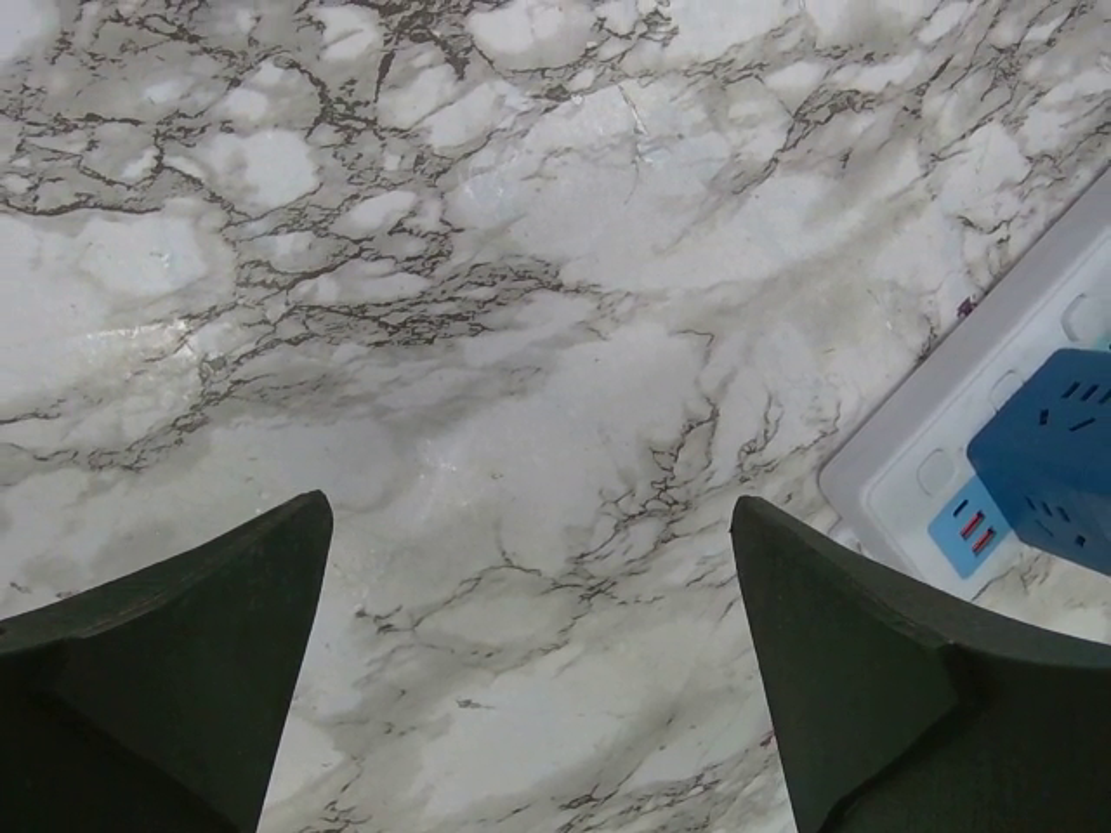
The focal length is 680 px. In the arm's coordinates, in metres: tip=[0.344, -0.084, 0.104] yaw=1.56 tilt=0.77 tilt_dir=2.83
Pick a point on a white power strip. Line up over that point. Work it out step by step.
White power strip: pixel (900, 469)
Where the gripper would land: (468, 443)
Offset right in the picture ≈ 0.154 m
Offset up in the picture ≈ -0.011 m
Picture right, in the arm's axes = (cos(yaw), sin(yaw)) = (cos(1.56), sin(1.56)) = (0.011, 1.000)
Picture up, in the arm's axes = (-sin(yaw), cos(yaw)) = (-1.000, 0.011)
Move = offset right × picture right + offset up × picture up = 0.154 × (0.011, 1.000) + (-0.011) × (-1.000, 0.011) = (0.013, 0.154) m
Goal = tip + move = (0.344, -0.084) + (0.013, 0.154) = (0.357, 0.070) m
Length of the move = √(0.013² + 0.154²) = 0.155 m
Lined up before moving (within 0.02 m)? 0.155 ≥ 0.02, so no
